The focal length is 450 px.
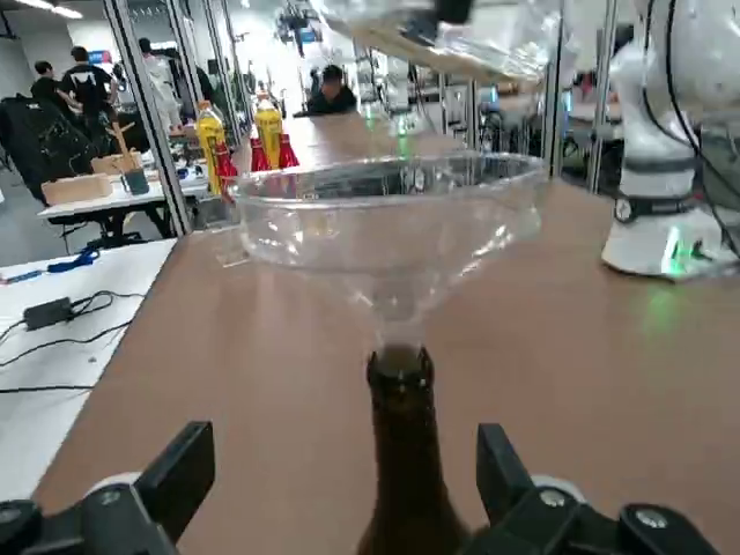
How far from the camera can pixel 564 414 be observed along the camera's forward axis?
54.3 centimetres

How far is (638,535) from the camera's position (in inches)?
3.33

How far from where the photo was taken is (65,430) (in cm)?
62.1

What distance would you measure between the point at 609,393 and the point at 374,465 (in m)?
0.31

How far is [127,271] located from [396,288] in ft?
3.85

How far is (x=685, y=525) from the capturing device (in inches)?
3.45

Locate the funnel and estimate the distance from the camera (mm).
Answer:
(389, 227), 142 mm

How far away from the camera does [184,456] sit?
11.9 centimetres

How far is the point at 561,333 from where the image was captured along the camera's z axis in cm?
69.3

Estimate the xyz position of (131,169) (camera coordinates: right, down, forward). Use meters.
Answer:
(-1.166, -0.555, 2.159)

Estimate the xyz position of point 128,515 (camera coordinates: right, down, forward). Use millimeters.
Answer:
(-49, 47, 90)

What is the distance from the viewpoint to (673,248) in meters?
0.79

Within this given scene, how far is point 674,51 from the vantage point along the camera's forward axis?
25.23 inches

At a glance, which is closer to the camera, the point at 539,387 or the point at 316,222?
the point at 316,222

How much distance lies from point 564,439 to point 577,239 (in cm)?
62.1

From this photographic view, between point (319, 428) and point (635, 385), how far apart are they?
0.41 m

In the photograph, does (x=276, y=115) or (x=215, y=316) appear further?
(x=276, y=115)

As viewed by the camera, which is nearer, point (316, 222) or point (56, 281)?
point (316, 222)
